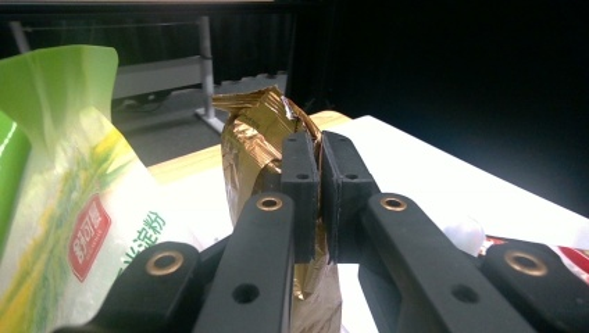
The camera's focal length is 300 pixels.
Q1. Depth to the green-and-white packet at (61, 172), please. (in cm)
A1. About 10.4 cm.

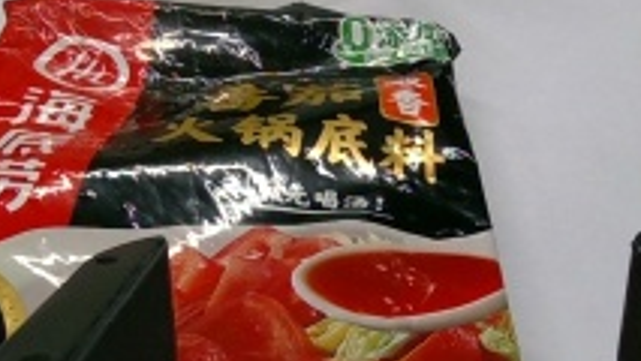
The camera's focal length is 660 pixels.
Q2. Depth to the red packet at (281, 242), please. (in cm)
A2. About 14.6 cm.

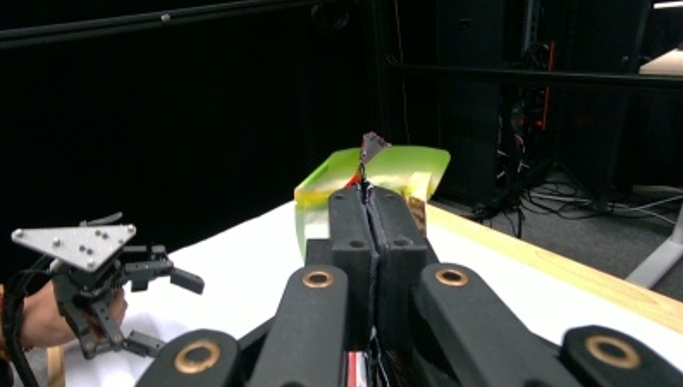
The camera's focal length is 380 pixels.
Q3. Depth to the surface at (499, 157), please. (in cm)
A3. About 170.7 cm.

